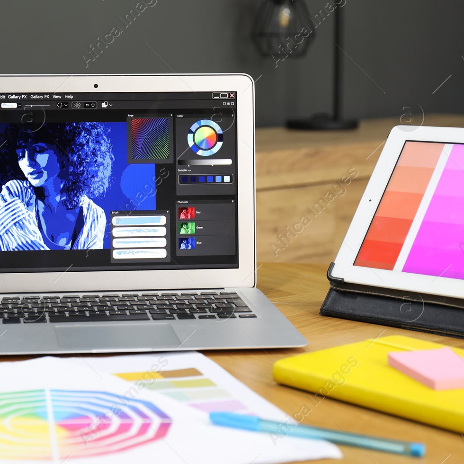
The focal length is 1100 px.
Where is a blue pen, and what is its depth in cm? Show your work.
Pixel: (317, 433)
Edges: (209, 414), (425, 450)
Span in the image = sqrt((425 - 209)**2 + (450 - 414)**2) = 219 px
Actual span ~ 15.8 cm
Depth = focal length * actual span / span in the image = 1100 * 15.8 / 219 = 79.4 cm
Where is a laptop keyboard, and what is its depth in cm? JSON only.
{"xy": [104, 308], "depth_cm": 103.1}
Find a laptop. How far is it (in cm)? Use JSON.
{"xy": [97, 216], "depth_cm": 109.7}
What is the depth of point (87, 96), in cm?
110.5
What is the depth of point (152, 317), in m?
1.01
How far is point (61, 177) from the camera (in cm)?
109.4
